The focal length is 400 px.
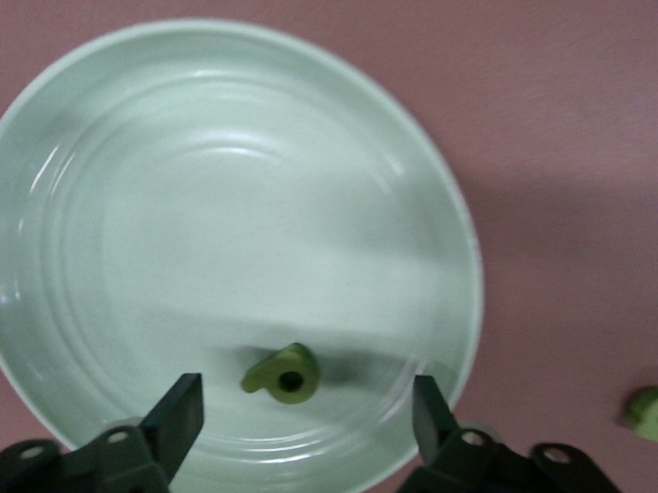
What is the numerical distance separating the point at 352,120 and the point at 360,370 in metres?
0.106

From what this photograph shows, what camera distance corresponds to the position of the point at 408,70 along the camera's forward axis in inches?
5.88

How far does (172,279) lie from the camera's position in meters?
0.175

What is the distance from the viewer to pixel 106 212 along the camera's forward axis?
0.169 metres

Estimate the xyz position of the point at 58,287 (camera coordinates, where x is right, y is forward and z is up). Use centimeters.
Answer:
(-12.2, 17.6, -1.6)

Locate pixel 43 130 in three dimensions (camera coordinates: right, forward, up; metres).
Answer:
(-0.108, 0.147, 0.045)

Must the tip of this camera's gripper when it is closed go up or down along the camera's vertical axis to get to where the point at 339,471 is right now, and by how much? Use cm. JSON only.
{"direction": "down", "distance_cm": 3.4}

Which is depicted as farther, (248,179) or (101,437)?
(248,179)

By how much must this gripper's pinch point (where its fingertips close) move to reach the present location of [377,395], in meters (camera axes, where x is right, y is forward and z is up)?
(0.030, 0.010, -0.001)

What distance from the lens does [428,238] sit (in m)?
0.152

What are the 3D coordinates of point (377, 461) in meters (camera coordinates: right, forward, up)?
(0.019, 0.165, -0.088)

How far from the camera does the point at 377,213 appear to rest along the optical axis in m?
0.158

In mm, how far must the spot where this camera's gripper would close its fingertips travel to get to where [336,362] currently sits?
22

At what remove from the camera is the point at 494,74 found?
0.484 ft

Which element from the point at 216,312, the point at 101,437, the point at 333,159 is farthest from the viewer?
the point at 216,312

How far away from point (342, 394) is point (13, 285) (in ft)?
0.488

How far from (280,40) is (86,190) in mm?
104

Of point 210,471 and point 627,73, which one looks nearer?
point 627,73

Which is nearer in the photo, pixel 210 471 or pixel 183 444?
pixel 183 444

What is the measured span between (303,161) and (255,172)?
2.0 centimetres

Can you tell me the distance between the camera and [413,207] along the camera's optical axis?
151 mm

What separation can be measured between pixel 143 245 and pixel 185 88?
6.8cm

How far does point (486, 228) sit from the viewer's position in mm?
163

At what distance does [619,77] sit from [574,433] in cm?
15.4

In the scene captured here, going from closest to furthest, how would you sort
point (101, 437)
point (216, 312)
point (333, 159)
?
point (101, 437), point (333, 159), point (216, 312)

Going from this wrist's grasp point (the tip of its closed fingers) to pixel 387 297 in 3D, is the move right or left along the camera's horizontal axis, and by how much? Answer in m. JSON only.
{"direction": "right", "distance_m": 0.033}

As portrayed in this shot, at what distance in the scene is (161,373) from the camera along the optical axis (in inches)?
7.38
